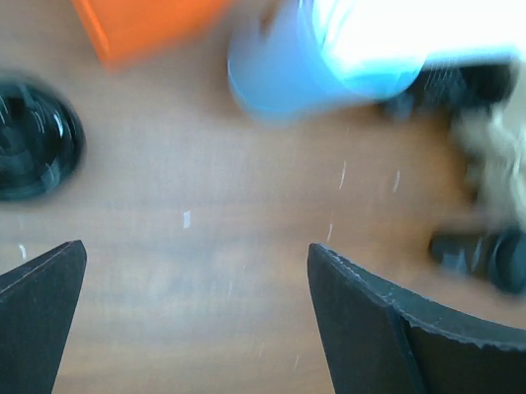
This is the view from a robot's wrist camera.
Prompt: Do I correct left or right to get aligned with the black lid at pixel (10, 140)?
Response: left

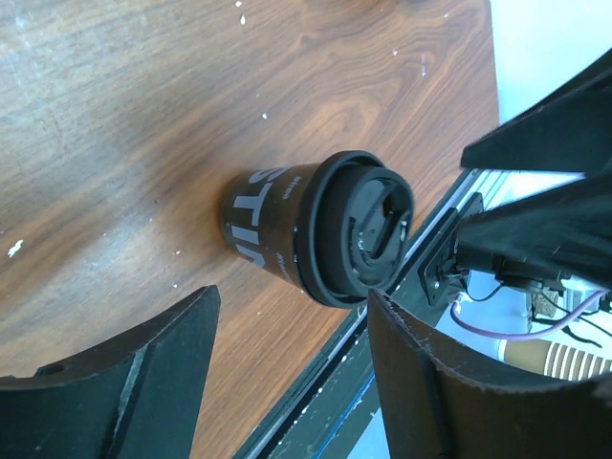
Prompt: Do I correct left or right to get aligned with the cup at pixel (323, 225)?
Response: right

